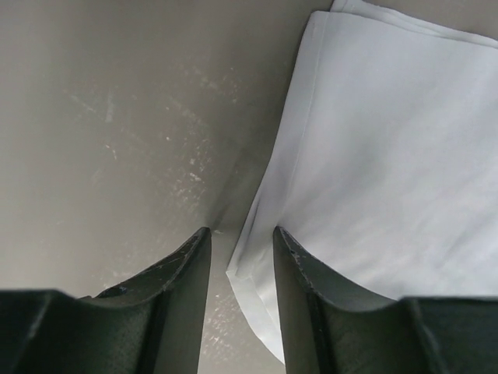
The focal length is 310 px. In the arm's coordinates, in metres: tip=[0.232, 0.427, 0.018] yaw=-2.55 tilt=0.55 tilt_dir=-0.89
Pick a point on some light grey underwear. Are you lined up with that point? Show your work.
Light grey underwear: at (389, 157)
Going straight down, the gripper lands at: (241, 228)
Error right in the picture ~ 0.065 m
Error up in the picture ~ 0.038 m
Picture right, in the arm's axes = (cos(yaw), sin(yaw)) = (cos(-2.55), sin(-2.55)) = (-0.830, -0.558)
Picture up, in the arm's axes = (-sin(yaw), cos(yaw)) = (0.558, -0.830)
Move = error right * picture right + error up * picture up = 0.065 * (-0.830, -0.558) + 0.038 * (0.558, -0.830) = (-0.033, -0.068) m
Goal = tip + move = (0.232, 0.427) + (-0.033, -0.068) = (0.199, 0.359) m
Length of the move = sqrt((-0.033)**2 + (-0.068)**2) = 0.076 m
Lined up (within 0.02 m)? 0.076 >= 0.02, so no
